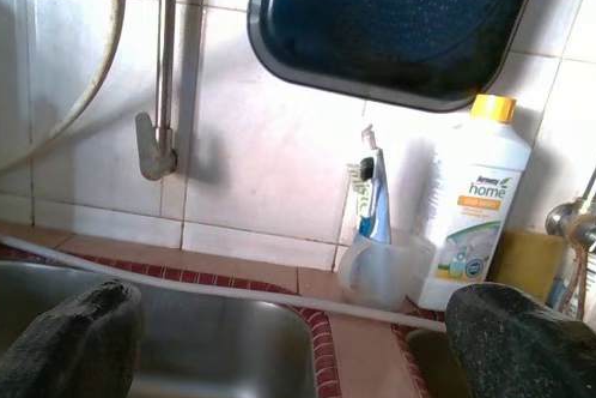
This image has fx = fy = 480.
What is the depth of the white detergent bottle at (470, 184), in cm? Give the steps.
Actual size ≈ 23.0 cm
Edge pixels: (425, 308), (503, 96)
Size in the image = sqrt((503 - 425)^2 + (308 - 96)^2) = 226 px
Depth = focal length * actual size / size in the image = 480 * 23.0 / 226 = 48.8 cm
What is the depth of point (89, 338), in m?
0.07
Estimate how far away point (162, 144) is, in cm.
50.9
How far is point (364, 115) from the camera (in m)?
0.54
